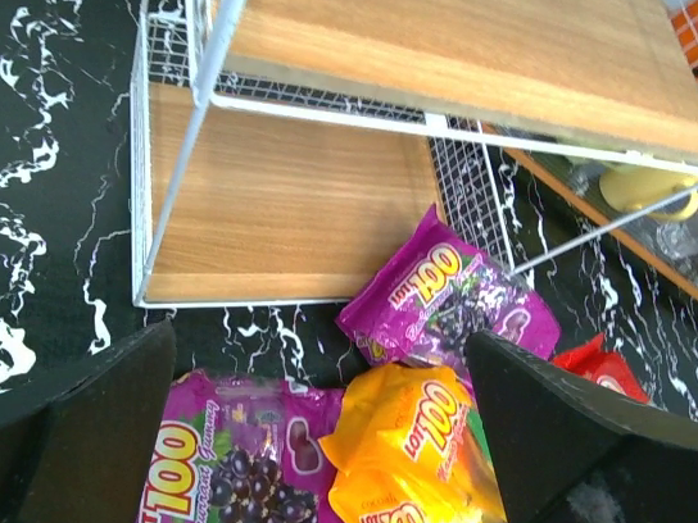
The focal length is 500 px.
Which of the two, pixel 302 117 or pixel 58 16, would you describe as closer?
pixel 302 117

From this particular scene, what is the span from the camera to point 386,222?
18.61 inches

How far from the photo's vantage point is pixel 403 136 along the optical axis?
52.4cm

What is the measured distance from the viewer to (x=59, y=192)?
14.20 inches

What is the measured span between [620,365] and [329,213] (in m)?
0.313

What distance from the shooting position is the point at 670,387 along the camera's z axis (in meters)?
0.595

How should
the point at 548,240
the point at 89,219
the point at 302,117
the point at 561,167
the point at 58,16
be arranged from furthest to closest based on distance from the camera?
the point at 561,167 > the point at 548,240 > the point at 58,16 > the point at 89,219 > the point at 302,117

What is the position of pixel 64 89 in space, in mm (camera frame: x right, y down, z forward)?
(-226, -137, 389)

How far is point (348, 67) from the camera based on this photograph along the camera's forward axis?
0.604 ft

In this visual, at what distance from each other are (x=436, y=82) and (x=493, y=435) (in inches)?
5.43

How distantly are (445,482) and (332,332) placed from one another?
0.511 feet

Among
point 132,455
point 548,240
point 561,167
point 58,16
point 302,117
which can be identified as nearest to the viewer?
point 132,455

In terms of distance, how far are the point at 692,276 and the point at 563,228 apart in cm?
22.4

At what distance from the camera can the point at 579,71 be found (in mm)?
252

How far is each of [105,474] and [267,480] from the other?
8.68 inches

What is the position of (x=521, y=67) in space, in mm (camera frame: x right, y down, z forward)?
(79, -89, 232)

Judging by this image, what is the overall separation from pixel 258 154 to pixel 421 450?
0.900ft

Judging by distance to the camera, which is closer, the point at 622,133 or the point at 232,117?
the point at 622,133

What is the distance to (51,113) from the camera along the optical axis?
0.378 meters

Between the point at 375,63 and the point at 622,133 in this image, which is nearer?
the point at 375,63

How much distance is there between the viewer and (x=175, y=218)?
1.246 feet

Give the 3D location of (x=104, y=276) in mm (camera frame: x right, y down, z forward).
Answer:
(-177, 11, 355)

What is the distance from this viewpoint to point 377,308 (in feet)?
1.277
